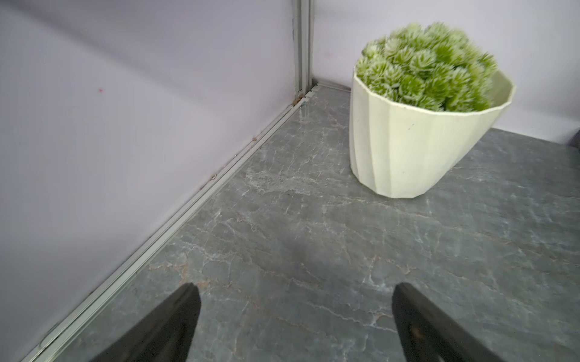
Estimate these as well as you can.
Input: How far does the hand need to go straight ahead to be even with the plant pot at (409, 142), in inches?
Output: 4.3 in
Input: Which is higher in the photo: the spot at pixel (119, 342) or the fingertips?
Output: the fingertips
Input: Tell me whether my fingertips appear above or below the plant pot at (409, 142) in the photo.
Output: below
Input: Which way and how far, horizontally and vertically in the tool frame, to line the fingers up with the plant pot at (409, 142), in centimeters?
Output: right by 10.2 cm, then up by 3.4 cm
